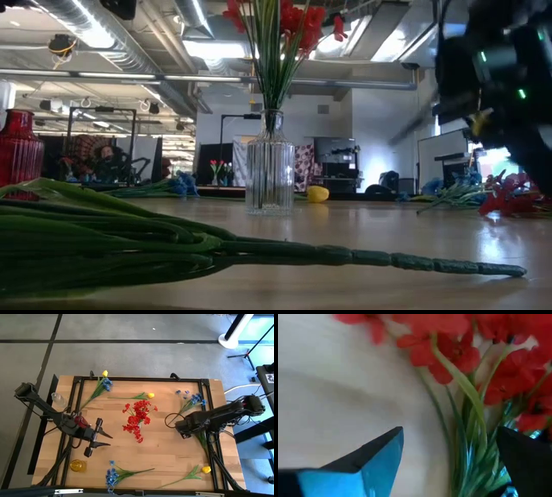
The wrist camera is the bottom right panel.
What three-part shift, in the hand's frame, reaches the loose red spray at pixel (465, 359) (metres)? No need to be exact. right 0.01 m, up 0.05 m, forward 0.01 m
